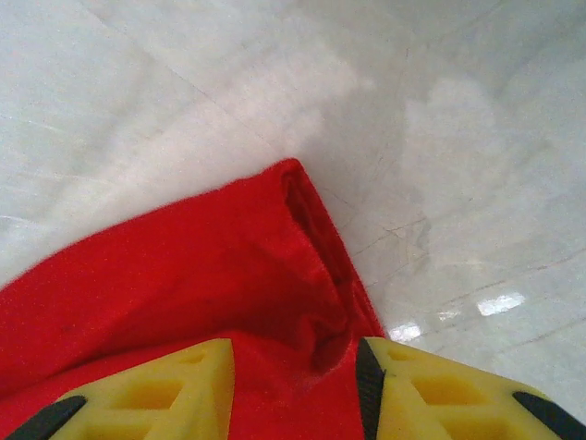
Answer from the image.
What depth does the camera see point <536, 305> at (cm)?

12.8 cm

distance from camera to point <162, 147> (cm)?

13.7 cm

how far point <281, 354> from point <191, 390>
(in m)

0.083 m

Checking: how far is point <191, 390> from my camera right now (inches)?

2.6 in

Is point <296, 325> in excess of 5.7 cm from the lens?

Yes

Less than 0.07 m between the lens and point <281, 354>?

No

